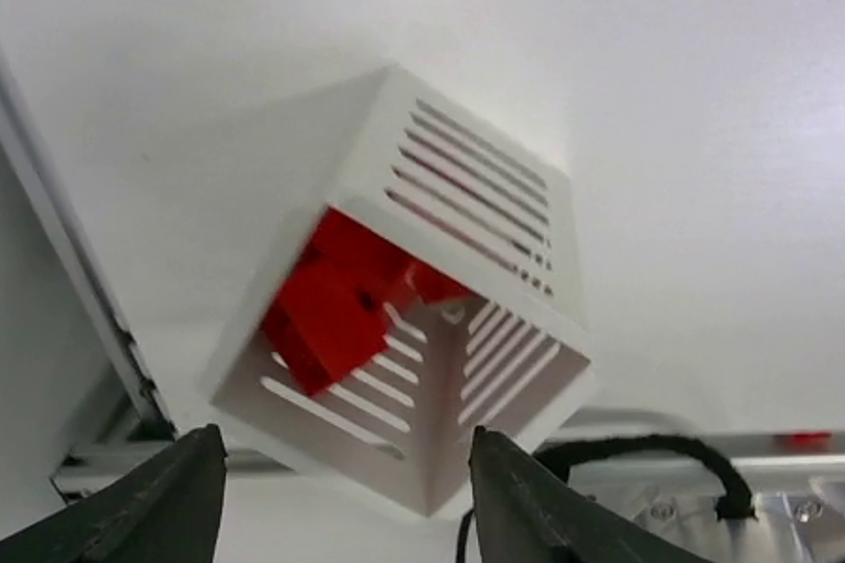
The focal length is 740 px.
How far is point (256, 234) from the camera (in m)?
0.294
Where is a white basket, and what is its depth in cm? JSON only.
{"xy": [411, 164], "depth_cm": 19.7}
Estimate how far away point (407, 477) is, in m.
0.227
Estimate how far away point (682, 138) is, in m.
0.244
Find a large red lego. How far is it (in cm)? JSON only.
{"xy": [326, 322], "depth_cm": 20.6}
